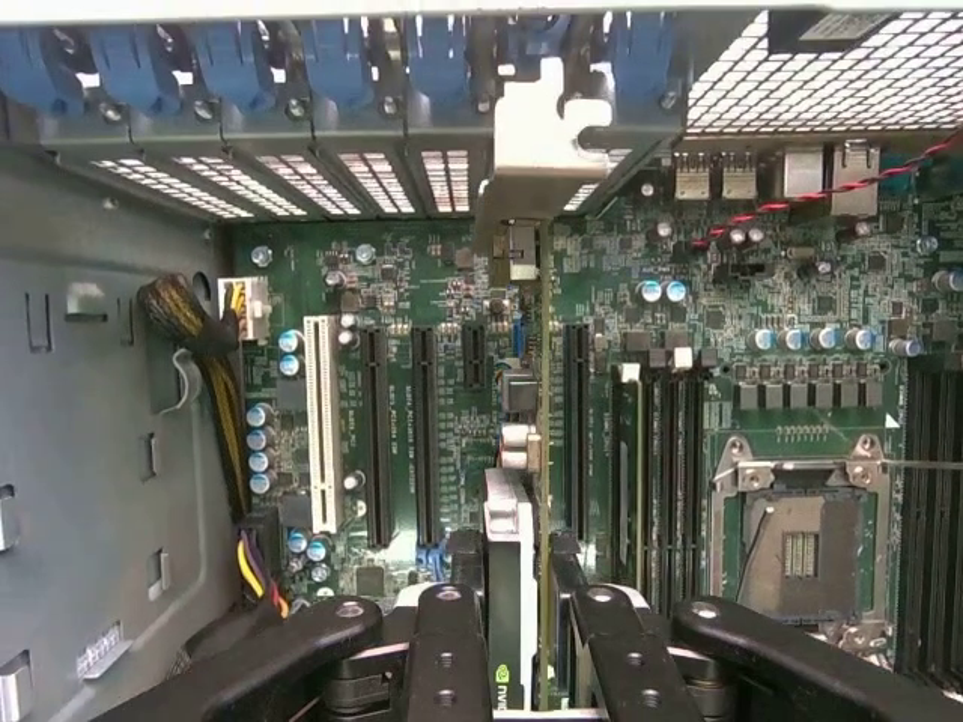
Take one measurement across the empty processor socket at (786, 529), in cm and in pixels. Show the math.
Physical size: about 7.3 cm
Endpoints: (710, 529), (879, 529)
Size in pixels = 879 - 710 = 169 px
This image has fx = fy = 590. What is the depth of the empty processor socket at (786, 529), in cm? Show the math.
Distance from the camera = focal length * physical size / size in pixels = 590 * 7.3 / 169 = 25.5 cm
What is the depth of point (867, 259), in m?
0.241
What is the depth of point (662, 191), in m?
0.234
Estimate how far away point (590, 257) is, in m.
0.240
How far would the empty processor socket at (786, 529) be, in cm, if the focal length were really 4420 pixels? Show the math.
Distance from the camera = focal length * physical size / size in pixels = 4420 * 7.3 / 169 = 190.9 cm
